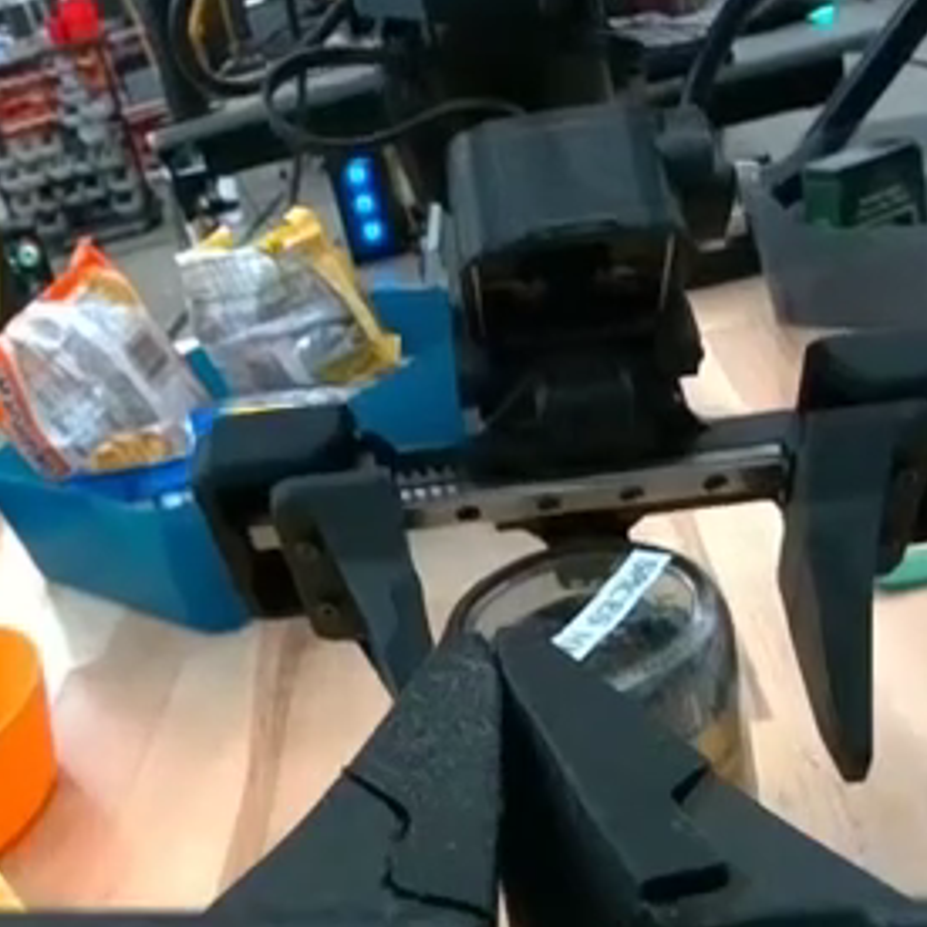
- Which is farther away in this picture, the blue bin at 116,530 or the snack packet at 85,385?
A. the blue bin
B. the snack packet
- B. the snack packet
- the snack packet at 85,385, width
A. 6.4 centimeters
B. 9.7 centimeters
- B. 9.7 centimeters
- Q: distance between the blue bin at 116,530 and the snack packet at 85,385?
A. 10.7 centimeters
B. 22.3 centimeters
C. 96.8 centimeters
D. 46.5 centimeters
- A. 10.7 centimeters
